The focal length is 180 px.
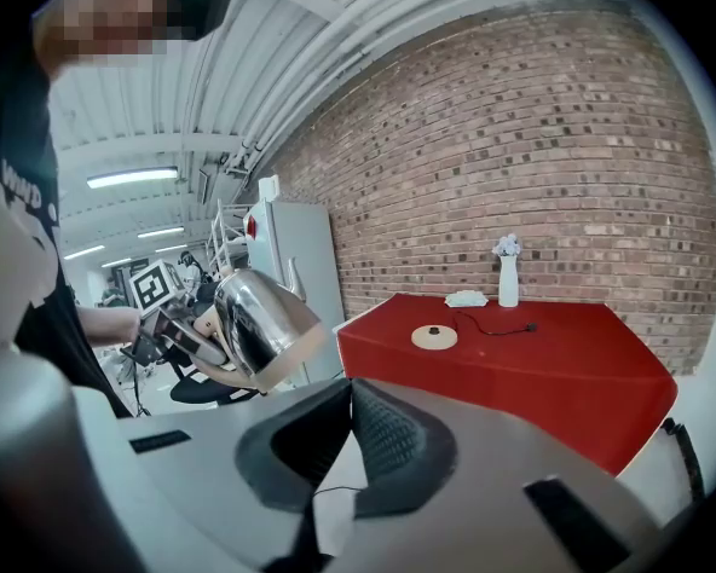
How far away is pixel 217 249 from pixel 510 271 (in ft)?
11.509

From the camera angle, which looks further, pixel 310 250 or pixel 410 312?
pixel 310 250

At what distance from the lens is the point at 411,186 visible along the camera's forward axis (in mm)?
1026

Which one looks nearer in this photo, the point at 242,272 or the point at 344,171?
the point at 242,272

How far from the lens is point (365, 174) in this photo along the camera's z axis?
1210mm

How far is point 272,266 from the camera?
1144 mm

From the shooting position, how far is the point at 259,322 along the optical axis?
0.227 m

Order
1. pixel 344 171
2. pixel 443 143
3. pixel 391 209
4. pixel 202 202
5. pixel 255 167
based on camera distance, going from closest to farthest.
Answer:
1. pixel 443 143
2. pixel 391 209
3. pixel 344 171
4. pixel 255 167
5. pixel 202 202

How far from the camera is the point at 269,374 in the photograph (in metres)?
0.216

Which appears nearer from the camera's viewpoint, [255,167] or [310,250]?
[310,250]

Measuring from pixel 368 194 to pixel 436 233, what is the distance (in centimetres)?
57.5

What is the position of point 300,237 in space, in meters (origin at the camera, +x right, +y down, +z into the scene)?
(-0.420, -0.362, 1.279)

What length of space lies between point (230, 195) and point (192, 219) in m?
2.253

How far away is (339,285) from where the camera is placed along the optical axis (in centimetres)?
158.9

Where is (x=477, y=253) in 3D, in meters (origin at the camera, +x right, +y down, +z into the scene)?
(0.641, -0.181, 0.883)

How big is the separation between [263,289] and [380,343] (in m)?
0.500

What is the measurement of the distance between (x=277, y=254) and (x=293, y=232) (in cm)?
20.6

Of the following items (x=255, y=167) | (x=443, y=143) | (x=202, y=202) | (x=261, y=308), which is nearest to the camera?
(x=261, y=308)

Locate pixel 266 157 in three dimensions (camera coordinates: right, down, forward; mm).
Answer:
(-1247, -1798, 2062)

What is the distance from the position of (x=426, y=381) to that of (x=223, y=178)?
11.319 feet

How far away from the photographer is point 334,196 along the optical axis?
4.796 ft

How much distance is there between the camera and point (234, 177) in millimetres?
2241

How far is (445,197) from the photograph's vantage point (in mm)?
917
